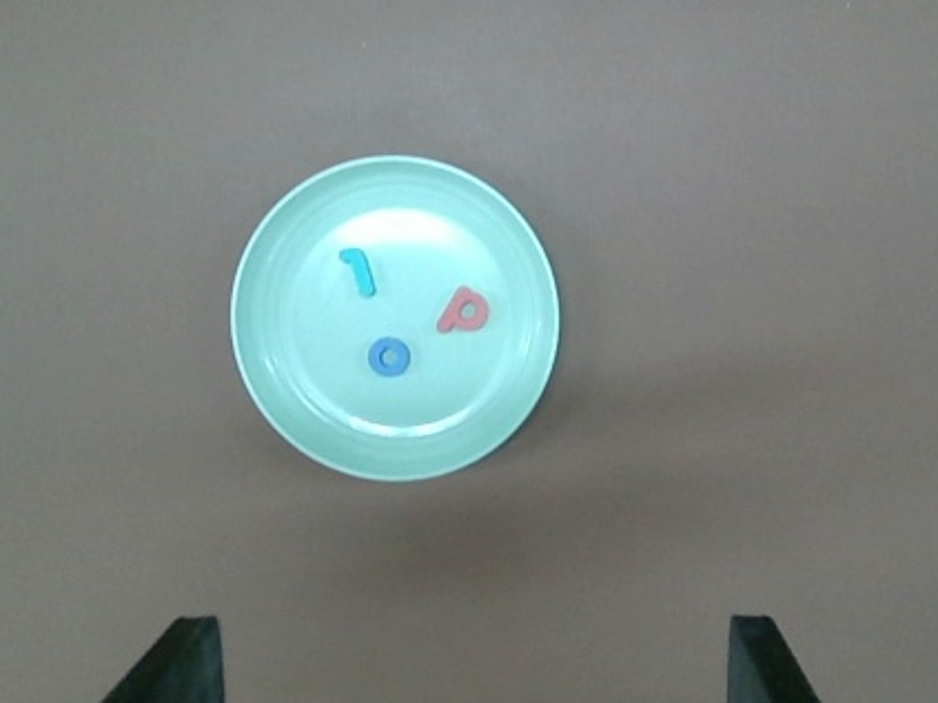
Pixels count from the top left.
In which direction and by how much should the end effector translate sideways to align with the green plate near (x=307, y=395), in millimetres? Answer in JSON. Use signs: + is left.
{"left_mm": 130}
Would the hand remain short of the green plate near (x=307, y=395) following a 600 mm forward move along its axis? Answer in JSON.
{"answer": false}
